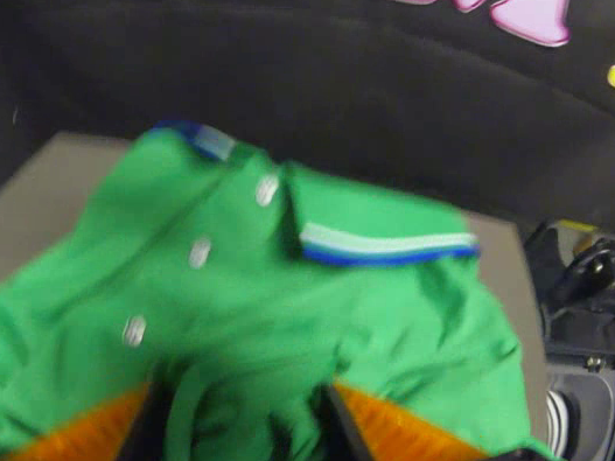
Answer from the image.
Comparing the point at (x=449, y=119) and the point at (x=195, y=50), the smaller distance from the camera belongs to the point at (x=195, y=50).
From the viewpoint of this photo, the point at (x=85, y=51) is 58.0 cm away.
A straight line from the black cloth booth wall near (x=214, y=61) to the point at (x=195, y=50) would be 4.4 cm long.
